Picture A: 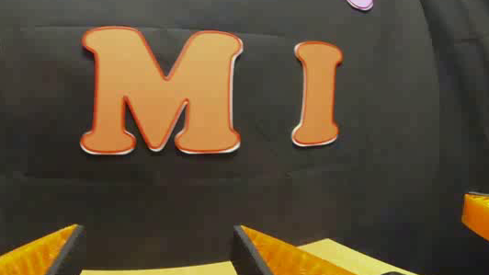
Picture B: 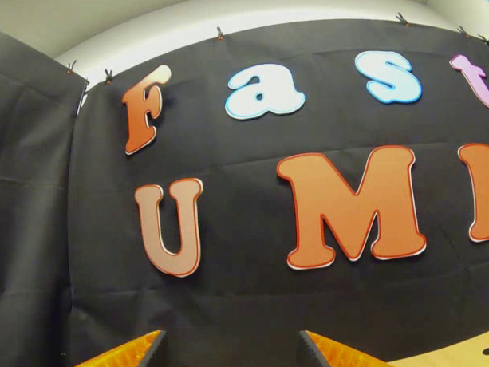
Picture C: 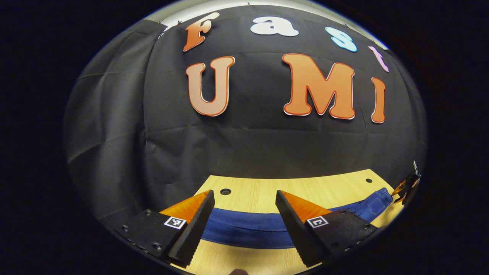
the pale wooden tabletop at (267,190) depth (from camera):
20.9 inches
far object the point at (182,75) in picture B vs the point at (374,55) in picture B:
The point at (182,75) in picture B
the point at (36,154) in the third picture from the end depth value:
21.6 inches
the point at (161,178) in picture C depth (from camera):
21.7 inches
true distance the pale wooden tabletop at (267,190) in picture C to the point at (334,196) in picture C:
13.5 inches
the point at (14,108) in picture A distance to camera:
20.2 inches
